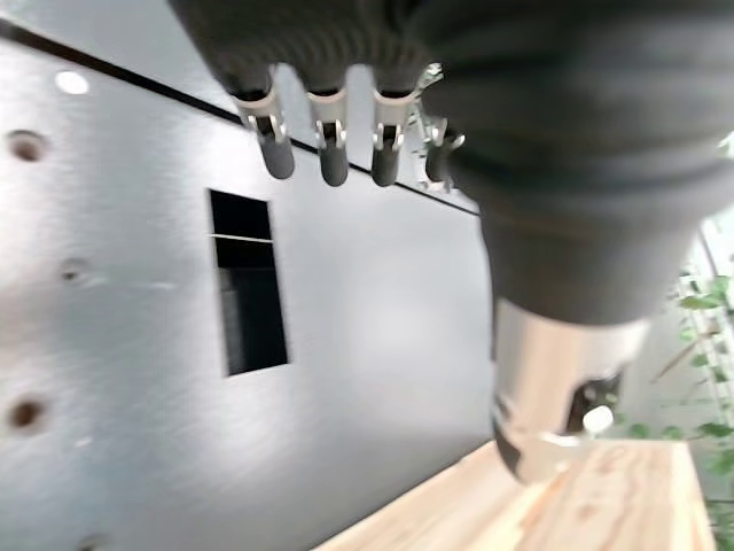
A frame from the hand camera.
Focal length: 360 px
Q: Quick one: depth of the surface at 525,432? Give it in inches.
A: about 3.0 inches
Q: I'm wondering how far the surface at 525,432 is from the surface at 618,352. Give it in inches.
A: about 1.0 inches
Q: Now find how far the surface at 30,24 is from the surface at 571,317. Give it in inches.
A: about 8.9 inches
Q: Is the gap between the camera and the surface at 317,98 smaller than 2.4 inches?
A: no
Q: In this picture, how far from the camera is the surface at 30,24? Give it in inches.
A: about 5.6 inches
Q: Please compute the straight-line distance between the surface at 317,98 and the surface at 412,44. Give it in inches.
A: about 2.8 inches
